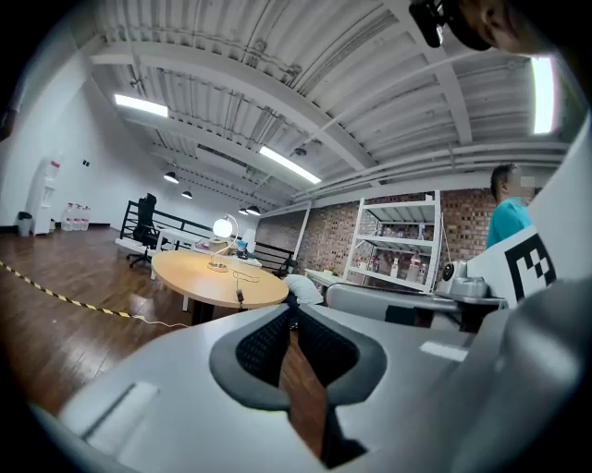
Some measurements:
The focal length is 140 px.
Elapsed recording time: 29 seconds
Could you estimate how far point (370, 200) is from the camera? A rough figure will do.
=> about 8 ft
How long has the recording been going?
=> 29 seconds
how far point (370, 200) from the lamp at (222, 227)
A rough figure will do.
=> about 8 ft
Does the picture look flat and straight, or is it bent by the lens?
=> Bent, with strong fisheye distortion
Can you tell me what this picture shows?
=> A fisheye view from a gripper shows a large room with a round wooden table, a white shelf against a brick wall, and a person in a teal shirt on the right.
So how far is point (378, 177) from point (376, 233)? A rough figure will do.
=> about 3 ft
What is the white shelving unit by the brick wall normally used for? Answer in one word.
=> Storage
